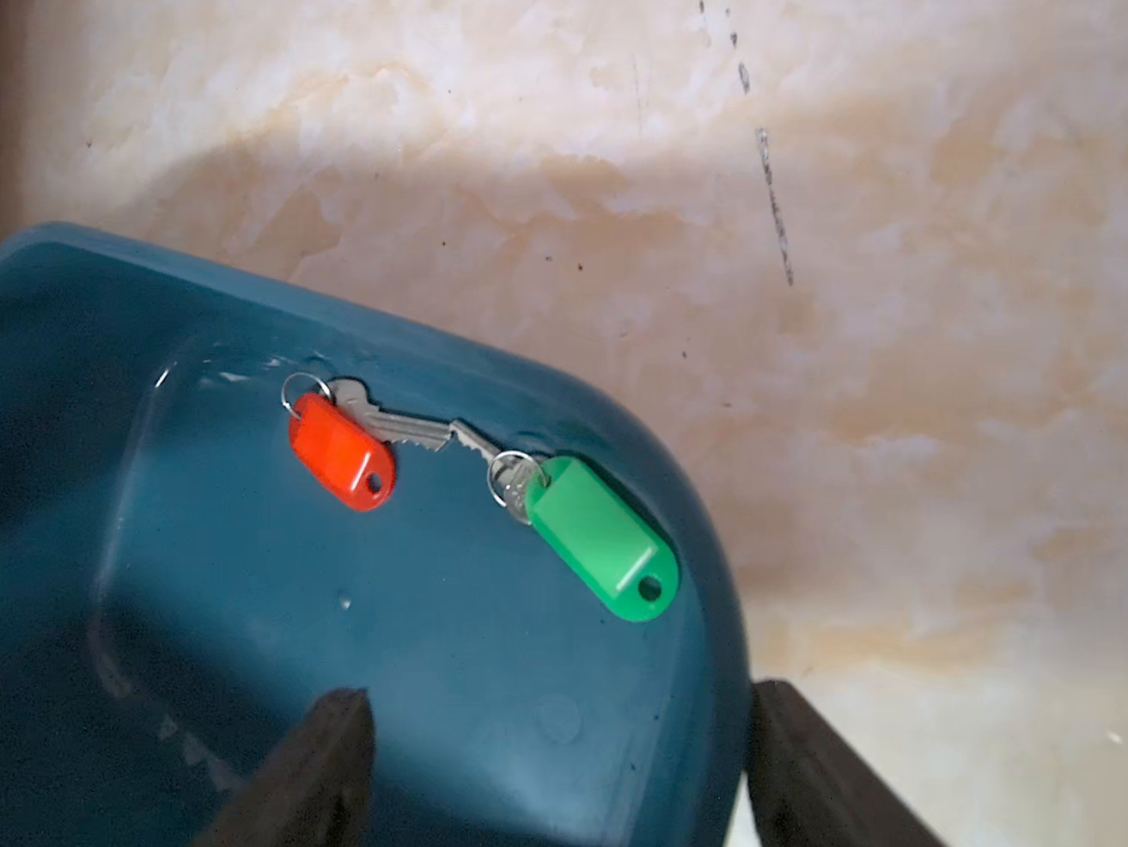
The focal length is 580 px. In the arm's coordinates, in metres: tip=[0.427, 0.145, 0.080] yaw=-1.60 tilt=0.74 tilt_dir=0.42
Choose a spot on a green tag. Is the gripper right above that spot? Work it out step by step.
Green tag: pixel (588, 524)
Spot straight below the gripper: (642, 652)
Error right in the picture ≈ -0.012 m
Error up in the picture ≈ 0.032 m
Picture right, in the arm's axes = (cos(yaw), sin(yaw)) = (cos(-1.60), sin(-1.60)) = (-0.029, -1.000)
Picture up, in the arm's axes = (-sin(yaw), cos(yaw)) = (1.000, -0.029)
Move = error right · picture right + error up · picture up = -0.012 · (-0.029, -1.000) + 0.032 · (1.000, -0.029) = (0.032, 0.011) m
New position = tip + move = (0.427, 0.145) + (0.032, 0.011) = (0.459, 0.156) m
Length of the move = √(0.032² + 0.011²) = 0.034 m
Lined up (within 0.02 m)? 0.034 ≥ 0.02, so no
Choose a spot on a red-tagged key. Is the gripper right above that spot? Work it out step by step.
Red-tagged key: pixel (348, 460)
Spot straight below the gripper: (642, 652)
Error right in the picture ≈ -0.092 m
Error up in the picture ≈ 0.049 m
Picture right, in the arm's axes = (cos(yaw), sin(yaw)) = (cos(-1.60), sin(-1.60)) = (-0.029, -1.000)
Picture up, in the arm's axes = (-sin(yaw), cos(yaw)) = (1.000, -0.029)
Move = error right · picture right + error up · picture up = -0.092 · (-0.029, -1.000) + 0.049 · (1.000, -0.029) = (0.052, 0.091) m
New position = tip + move = (0.427, 0.145) + (0.052, 0.091) = (0.479, 0.236) m
Length of the move = √(0.052² + 0.091²) = 0.105 m
Lined up (within 0.02 m)? 0.105 ≥ 0.02, so no
